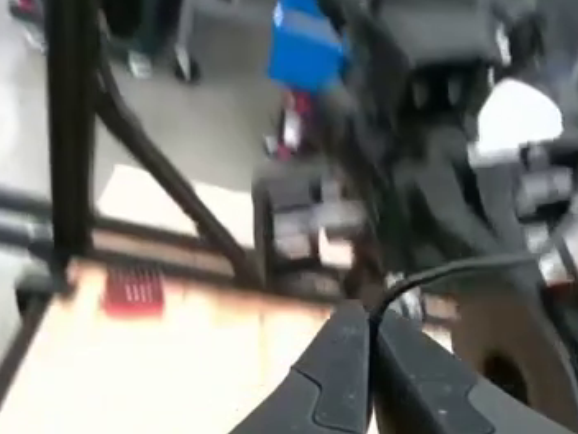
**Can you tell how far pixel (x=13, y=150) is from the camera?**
185 centimeters.

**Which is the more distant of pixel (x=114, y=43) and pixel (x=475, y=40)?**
Pixel (x=114, y=43).

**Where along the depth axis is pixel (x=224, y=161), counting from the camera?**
210 centimeters.

